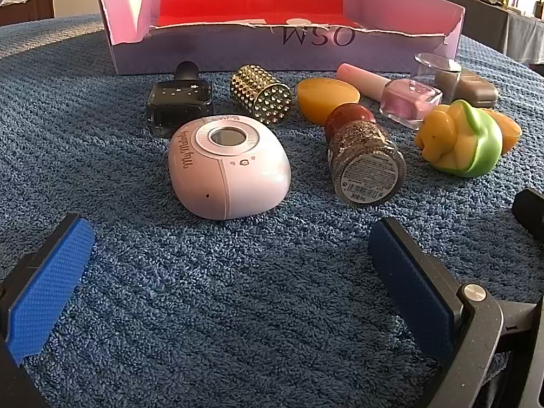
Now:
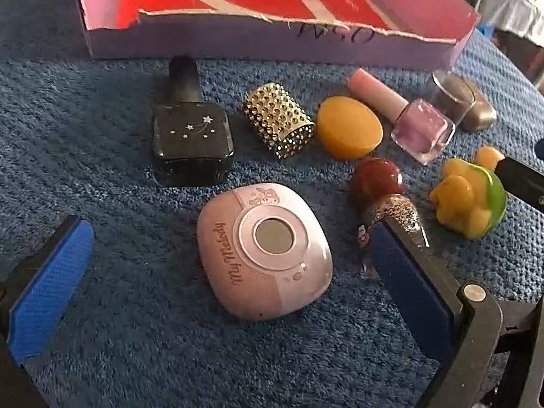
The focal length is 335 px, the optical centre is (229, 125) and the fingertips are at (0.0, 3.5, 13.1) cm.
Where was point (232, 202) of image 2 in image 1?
[199, 122]
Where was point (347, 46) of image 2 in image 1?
[335, 50]
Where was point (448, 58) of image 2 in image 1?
[441, 53]
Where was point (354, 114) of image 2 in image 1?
[331, 85]
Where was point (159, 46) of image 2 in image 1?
[170, 57]
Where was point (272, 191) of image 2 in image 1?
[236, 117]
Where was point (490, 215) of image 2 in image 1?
[476, 141]
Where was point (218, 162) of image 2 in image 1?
[197, 109]
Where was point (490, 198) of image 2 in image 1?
[474, 123]
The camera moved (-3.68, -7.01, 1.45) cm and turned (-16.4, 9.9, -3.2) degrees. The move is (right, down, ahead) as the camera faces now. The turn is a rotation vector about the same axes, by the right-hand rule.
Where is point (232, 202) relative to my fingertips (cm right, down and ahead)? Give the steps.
Same point in image 1: (199, 122)
Lens distortion: small
With the camera's turn undone = (199, 122) rotated by (16.4, -9.9, 3.2) degrees = (139, 18)
Parallax in y = 18 - 202 = -184 px
Pixels from centre = 18 - 125 = -107 px
Depth = (focal length * move down - pixels from centre * move ahead) / parallax = (335 * (-7.01) - (-107) * 1.45) / (-184) = (-2348.35 - (-155.15)) / (-184) = -2193.2 / (-184) = 11.9 cm
Right of the camera = (x - centre x) * depth / focal length = (232 - 229) * 11.9 / 335 = 0.1 cm
Down from the camera = (y - centre y) * depth / focal length = (202 - 125) * 11.9 / 335 = 2.7 cm
Offset = (right, down, depth) - fingertips = (0.1, 2.7, 11.9) - (0.0, 3.5, 13.1) = (0.1, -0.8, -1.2) cm
Would closing now pinch that exact spot? yes
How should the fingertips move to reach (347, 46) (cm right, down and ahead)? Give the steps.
Same point in image 1: (335, 50)
Lens distortion: small
With the camera's turn undone = (335, 50) rotated by (16.4, -9.9, 3.2) degrees = (289, -50)
Parallax in y = -50 - 46 = -96 px
Pixels from centre = -50 - 125 = -175 px
Depth = (focal length * move down - pixels from centre * move ahead) / parallax = (335 * (-7.01) - (-175) * 1.45) / (-96) = (-2348.35 - (-253.75)) / (-96) = -2094.6 / (-96) = 21.8 cm
Right of the camera ≈ 8.3 cm
Down from the camera ≈ -5.5 cm
Offset = (right, down, depth) - fingertips = (8.3, -5.5, 21.8) - (0.0, 3.5, 13.1) = (8.3, -9.0, 8.7) cm
Would closing now pinch that exact spot? no
